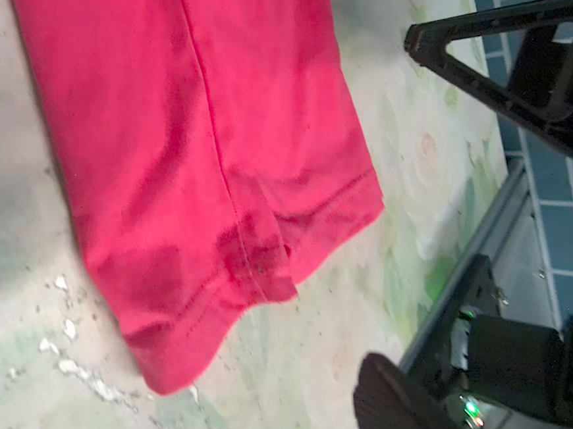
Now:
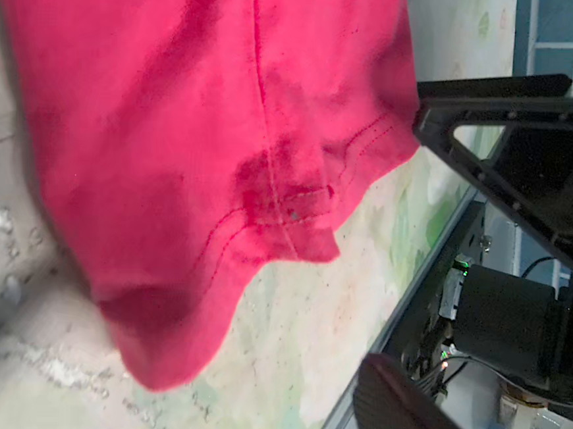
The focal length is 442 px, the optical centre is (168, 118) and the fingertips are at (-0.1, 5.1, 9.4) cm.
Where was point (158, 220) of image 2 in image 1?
[160, 277]
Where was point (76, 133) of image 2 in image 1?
[104, 224]
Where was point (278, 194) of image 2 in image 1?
[247, 254]
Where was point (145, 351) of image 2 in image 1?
[155, 367]
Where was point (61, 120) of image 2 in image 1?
[94, 217]
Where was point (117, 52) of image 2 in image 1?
[125, 172]
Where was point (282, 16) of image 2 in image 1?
[234, 133]
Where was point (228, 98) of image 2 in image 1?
[202, 192]
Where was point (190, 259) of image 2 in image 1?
[183, 303]
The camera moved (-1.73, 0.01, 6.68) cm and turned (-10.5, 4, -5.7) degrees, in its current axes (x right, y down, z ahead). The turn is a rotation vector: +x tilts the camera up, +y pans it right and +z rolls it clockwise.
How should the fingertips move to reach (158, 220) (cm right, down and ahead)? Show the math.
Same point in image 1: (160, 277)
Lens distortion: small
Corrected for the turn = (160, 277) rotated by (10.5, -4, 5.7) degrees = (119, 188)
Parallax in x = 119 - 158 = -39 px
Pixels from centre = 119 - 168 = -49 px
Depth = (focal length · move right - pixels from centre · move ahead) / parallax = (442 · (-1.73) - (-49) · 6.68) / (-39) = (-764.66 - (-327.32)) / (-39) = -437.34 / (-39) = 11.2 cm
Right of the camera ≈ -0.2 cm
Down from the camera ≈ 2.4 cm
From the fingertips = (right, down, depth) - fingertips = (-0.2, 2.4, 11.2) - (-0.1, 5.1, 9.4) = (-0.1, -2.7, 1.8) cm
Would closing now pinch that exact spot? no
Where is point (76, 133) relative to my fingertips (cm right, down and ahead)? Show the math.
Same point in image 1: (104, 224)
Lens distortion: small
Corrected for the turn = (104, 224) rotated by (10.5, -4, 5.7) degrees = (68, 134)
Parallax in x = 68 - 76 = -8 px, too small to triangulate
Depth by eye ≈ 9.9 cm
Right of the camera = (x - centre x) · depth / focal length = (76 - 168) · 9.9 / 442 = -2.1 cm
Down from the camera = (y - centre y) · depth / focal length = (133 - 118) · 9.9 / 442 = 0.3 cm
From the fingertips = (right, down, depth) - fingertips = (-2.1, 0.3, 9.9) - (-0.1, 5.1, 9.4) = (-2.0, -4.8, 0.5) cm
Would closing now pinch that exact spot? no
